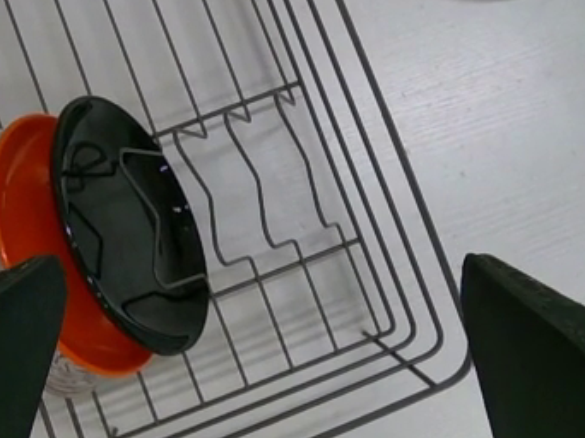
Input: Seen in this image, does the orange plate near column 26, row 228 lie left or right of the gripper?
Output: left
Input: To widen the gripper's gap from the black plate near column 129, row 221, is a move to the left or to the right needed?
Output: right
